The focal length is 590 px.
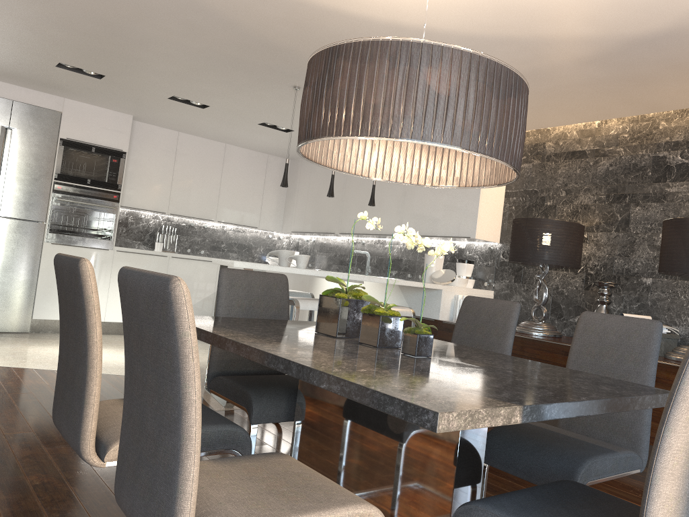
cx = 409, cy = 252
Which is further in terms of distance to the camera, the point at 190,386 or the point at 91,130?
the point at 91,130

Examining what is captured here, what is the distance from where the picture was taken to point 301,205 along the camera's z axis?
7.98 metres

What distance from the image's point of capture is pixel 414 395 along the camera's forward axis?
1.29 metres

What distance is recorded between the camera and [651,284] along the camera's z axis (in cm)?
459

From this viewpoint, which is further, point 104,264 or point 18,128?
point 104,264

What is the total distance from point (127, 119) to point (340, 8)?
4.34 m

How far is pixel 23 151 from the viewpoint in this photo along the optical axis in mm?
6049

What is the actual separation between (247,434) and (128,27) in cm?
333

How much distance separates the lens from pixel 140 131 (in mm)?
7026

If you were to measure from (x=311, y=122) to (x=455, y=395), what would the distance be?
1.02m

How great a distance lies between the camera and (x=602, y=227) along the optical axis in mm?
4962

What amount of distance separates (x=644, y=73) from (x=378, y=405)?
3.31 meters

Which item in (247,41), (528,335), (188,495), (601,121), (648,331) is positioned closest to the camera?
(188,495)

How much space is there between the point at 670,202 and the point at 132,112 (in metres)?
5.58

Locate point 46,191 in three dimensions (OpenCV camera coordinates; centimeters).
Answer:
(-381, -64, 620)

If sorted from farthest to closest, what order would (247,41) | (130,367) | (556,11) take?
(247,41) > (556,11) > (130,367)

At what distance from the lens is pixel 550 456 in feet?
6.66

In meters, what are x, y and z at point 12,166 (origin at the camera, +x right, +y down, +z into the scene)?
(-4.02, -0.87, 5.99)

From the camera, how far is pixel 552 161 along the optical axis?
213 inches

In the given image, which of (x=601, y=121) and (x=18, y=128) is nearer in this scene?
(x=601, y=121)

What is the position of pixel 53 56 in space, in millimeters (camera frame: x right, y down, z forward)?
(-2937, -1620, 4885)

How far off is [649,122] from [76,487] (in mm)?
4509

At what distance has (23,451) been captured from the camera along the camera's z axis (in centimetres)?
278
